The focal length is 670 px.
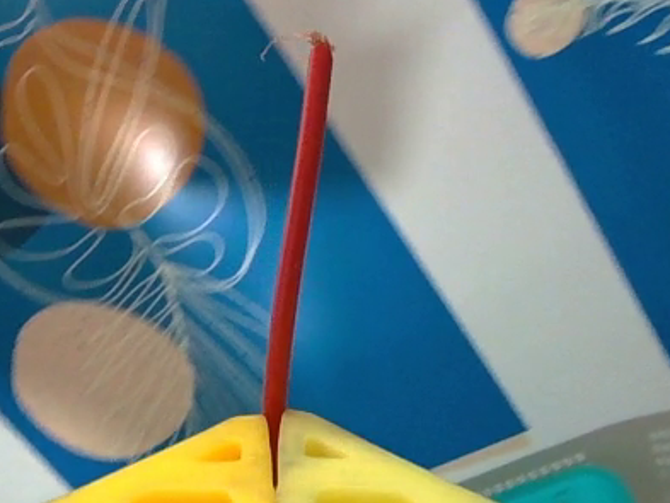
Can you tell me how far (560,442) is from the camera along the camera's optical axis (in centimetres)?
60.8

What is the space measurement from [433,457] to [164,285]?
0.944 ft

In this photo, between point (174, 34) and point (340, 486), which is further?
point (174, 34)

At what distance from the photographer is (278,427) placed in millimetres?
87

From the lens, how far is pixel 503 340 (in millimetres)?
562

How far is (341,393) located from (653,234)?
0.275m

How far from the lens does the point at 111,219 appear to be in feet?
1.706

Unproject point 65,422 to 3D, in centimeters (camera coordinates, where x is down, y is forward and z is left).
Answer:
(16.0, 61.4, 25.3)

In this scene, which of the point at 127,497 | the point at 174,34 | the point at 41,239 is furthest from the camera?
the point at 41,239

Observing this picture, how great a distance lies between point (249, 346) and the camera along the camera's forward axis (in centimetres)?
57.1

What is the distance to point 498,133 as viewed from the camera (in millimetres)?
484

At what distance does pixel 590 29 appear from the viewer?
451 mm

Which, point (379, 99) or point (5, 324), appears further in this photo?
point (5, 324)

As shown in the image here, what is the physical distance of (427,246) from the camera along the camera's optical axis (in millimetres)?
525

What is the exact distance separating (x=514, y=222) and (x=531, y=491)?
23.1 centimetres

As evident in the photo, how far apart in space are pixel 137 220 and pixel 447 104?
0.252m

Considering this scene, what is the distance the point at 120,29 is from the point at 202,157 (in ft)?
0.358

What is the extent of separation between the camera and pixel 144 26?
1.486 ft

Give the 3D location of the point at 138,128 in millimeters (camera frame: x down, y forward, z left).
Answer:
(-92, 487, 147)

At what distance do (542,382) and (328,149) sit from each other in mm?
269

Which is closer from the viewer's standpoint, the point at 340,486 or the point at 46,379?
the point at 340,486

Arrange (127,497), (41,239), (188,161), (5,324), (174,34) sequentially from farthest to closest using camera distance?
(5,324) → (41,239) → (188,161) → (174,34) → (127,497)

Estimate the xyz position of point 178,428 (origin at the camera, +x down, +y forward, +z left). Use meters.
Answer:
(0.163, 0.615, 0.145)
